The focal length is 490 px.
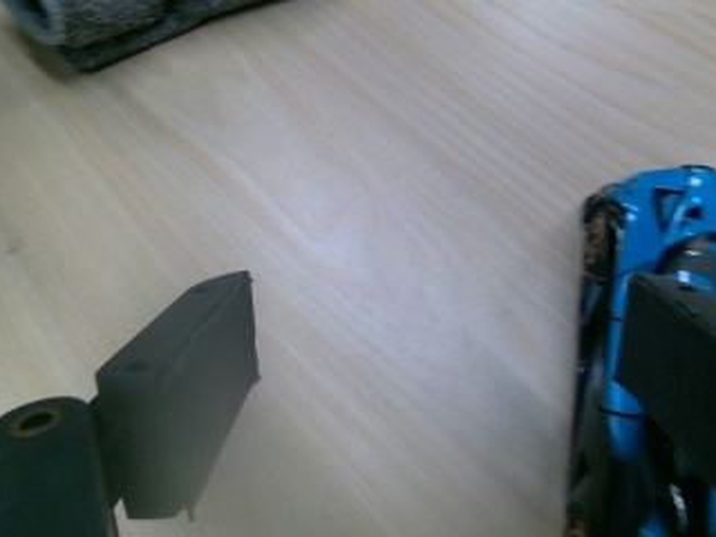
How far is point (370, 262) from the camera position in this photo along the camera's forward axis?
0.168 meters

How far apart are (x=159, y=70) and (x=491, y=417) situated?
7.92 inches

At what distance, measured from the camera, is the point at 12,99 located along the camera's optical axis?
0.226 m

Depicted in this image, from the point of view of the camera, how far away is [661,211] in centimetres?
13.6

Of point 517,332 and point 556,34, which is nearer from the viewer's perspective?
point 517,332

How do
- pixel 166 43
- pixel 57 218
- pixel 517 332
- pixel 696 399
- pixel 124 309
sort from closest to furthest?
pixel 696 399 < pixel 517 332 < pixel 124 309 < pixel 57 218 < pixel 166 43

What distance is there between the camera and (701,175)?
0.140 m

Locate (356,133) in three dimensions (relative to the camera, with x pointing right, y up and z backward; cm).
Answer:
(0.0, 5.4, -19.4)

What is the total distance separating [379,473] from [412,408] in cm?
2.1

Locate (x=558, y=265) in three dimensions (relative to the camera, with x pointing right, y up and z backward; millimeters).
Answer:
(68, 1, -159)

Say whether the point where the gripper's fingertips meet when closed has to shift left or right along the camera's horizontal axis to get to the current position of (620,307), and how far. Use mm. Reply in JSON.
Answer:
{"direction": "right", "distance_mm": 47}

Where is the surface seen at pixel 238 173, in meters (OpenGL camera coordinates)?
(-0.046, 0.037, -0.192)

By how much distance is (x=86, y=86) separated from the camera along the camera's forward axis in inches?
8.83

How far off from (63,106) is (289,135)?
0.342 feet

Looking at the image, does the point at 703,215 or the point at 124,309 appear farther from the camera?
the point at 124,309

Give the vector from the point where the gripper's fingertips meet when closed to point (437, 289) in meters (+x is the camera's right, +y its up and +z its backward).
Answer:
(0.009, -0.001, -0.049)

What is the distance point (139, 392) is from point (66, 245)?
0.485 feet

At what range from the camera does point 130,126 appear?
210 millimetres

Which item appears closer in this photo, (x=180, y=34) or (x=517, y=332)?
(x=517, y=332)

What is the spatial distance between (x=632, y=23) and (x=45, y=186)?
25.4cm

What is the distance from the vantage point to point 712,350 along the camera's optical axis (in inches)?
2.65

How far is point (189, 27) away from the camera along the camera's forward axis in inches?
9.15

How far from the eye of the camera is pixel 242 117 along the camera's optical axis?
20.5 cm

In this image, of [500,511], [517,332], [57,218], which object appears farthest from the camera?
[57,218]

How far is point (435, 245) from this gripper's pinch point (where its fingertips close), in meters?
0.059

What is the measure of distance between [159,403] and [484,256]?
0.400ft

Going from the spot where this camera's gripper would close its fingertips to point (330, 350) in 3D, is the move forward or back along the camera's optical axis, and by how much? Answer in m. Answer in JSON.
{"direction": "forward", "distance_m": 0.045}
